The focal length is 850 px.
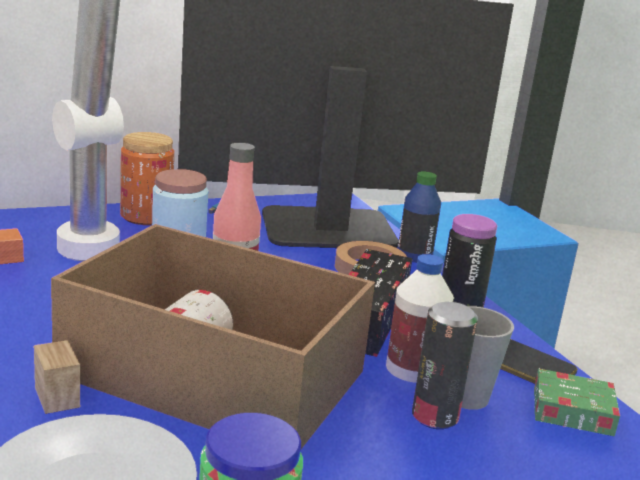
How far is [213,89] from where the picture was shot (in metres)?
1.335

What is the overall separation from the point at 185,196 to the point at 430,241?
15.56 inches

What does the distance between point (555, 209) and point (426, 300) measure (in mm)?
3232

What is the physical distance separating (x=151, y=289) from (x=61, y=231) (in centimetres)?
23.0

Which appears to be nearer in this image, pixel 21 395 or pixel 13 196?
pixel 21 395

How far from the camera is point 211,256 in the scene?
106.0 centimetres

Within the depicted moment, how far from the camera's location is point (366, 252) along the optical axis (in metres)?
1.215

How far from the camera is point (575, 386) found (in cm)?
99.2

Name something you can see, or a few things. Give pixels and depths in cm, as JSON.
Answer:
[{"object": "jar", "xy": [142, 172], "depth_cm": 135.5}, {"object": "box", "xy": [576, 402], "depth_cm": 95.9}]

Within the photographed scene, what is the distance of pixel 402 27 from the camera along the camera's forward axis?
1.342 meters

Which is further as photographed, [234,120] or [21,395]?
[234,120]

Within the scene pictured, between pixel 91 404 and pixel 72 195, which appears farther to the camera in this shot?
pixel 72 195

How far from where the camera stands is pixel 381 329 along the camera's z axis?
105.6 cm

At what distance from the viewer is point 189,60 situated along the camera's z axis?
1313 millimetres

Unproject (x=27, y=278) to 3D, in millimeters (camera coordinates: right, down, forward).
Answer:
(-404, 53, 1175)

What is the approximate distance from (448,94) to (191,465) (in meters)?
0.817

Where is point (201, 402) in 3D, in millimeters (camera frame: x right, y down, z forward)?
(-123, 169, 884)

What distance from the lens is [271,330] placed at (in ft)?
3.475
